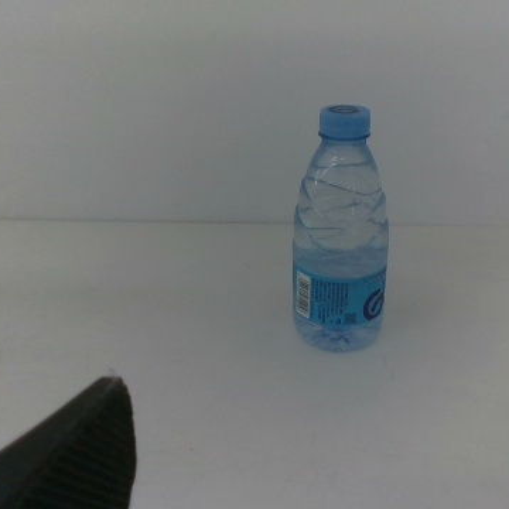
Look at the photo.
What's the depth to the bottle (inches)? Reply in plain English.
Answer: It's about 16.1 inches away.
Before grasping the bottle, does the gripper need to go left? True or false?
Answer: false
